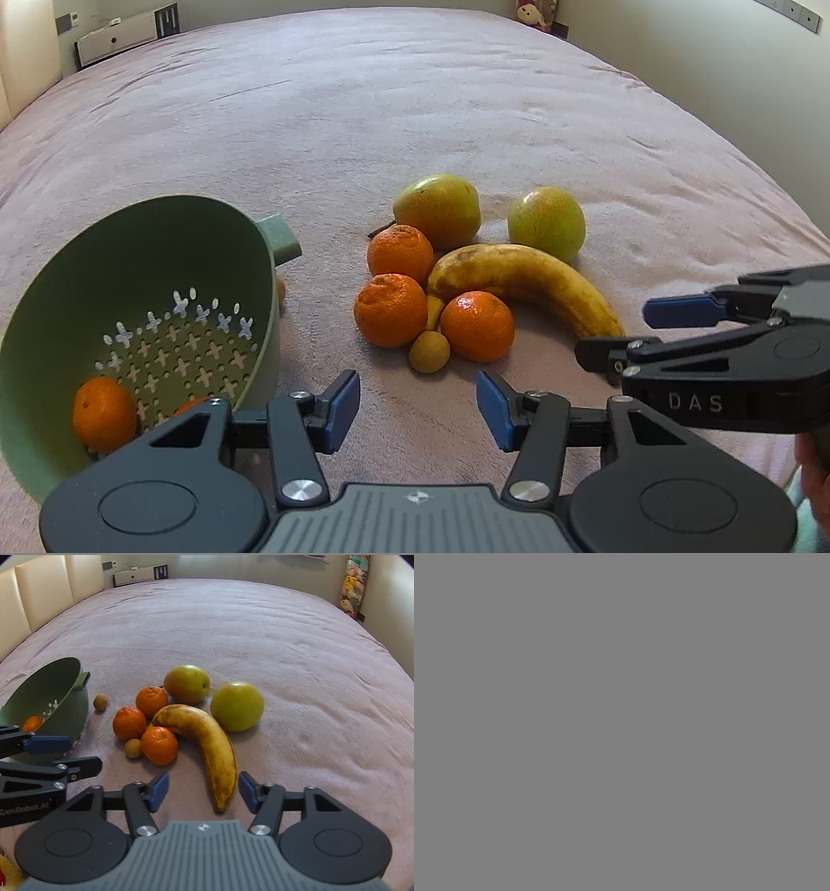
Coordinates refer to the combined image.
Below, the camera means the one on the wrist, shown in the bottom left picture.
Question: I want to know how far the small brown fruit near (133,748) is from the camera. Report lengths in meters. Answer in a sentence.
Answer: The camera is separated from the small brown fruit near (133,748) by 0.227 meters.

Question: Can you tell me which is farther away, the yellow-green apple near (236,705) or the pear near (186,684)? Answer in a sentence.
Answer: Of the yellow-green apple near (236,705) and the pear near (186,684), the one farther from the camera is the pear.

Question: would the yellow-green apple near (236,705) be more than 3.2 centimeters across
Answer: yes

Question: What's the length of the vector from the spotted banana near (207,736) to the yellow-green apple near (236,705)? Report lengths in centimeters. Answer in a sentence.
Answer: The Euclidean distance from the spotted banana near (207,736) to the yellow-green apple near (236,705) measures 5.2 centimeters.

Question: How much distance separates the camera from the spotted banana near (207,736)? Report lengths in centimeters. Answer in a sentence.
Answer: Relative to the camera, the spotted banana near (207,736) sits at a depth of 21.0 centimeters.

